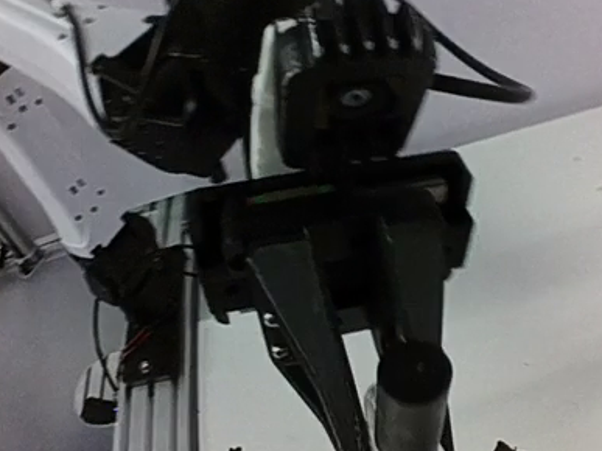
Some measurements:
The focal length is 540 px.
Query: How far off is the spot at [501, 55] from whoever took this picture (meters)? Round it.
Result: It's roughly 0.64 metres from the lens.
Query: Depth of the spot at [427, 381] from the viewer (meters)? Round it.
Result: 0.10 metres, roughly.
Query: Depth reading at the spot at [427, 294] (meters)? Round it.
Result: Roughly 0.16 metres from the viewpoint.
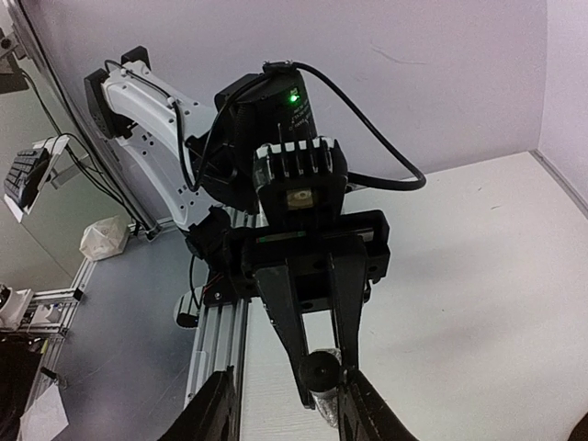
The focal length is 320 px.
Query: How far off is the cap at [322, 370] from whoever took this picture (meters)? Round it.
Result: It's roughly 0.13 metres from the lens.
Query: Depth of the spot at [215, 57] from the viewer (meters)? Round it.
Result: 0.54 metres, roughly.
Query: Depth reading at the spot at [80, 206] (meters)? Round it.
Result: Roughly 1.29 metres from the viewpoint.
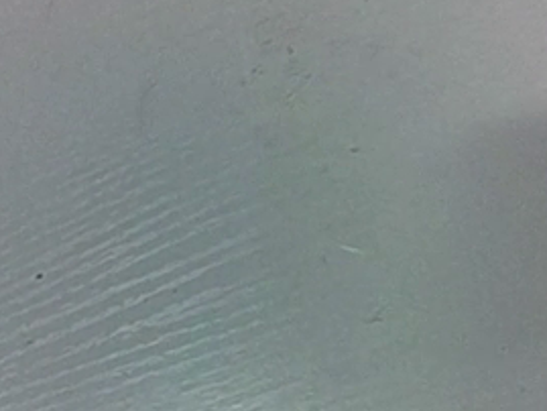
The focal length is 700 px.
Query: How far off is the spot at [108, 239] from whoever took this picture (meters)? Round it.
Result: It's roughly 0.16 metres from the lens.
Query: Depth of the spot at [442, 9] from the viewer (meters)? Round it.
Result: 0.16 metres, roughly.
Query: Depth reading at the spot at [247, 112] (meters)? Round it.
Result: Roughly 0.16 metres from the viewpoint.
